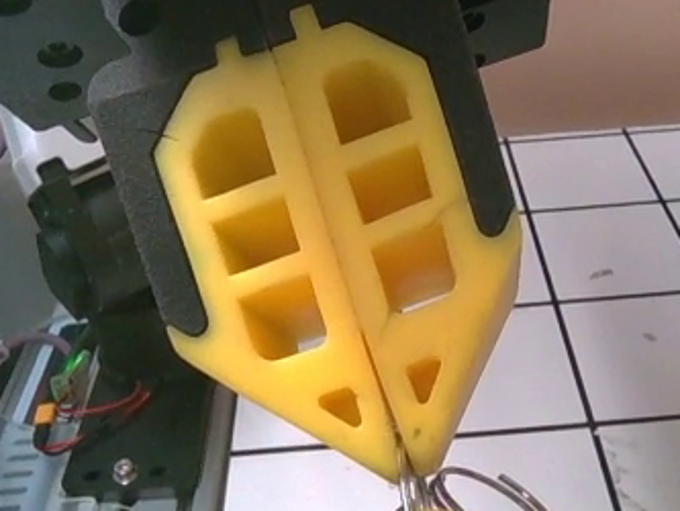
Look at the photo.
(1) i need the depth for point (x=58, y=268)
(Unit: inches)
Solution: 15.8 in
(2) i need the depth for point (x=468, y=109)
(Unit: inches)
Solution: 4.4 in
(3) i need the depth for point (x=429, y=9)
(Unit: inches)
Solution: 4.3 in
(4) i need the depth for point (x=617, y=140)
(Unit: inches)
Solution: 25.7 in
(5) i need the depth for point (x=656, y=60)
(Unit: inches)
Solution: 27.6 in
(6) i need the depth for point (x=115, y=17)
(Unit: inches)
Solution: 4.7 in
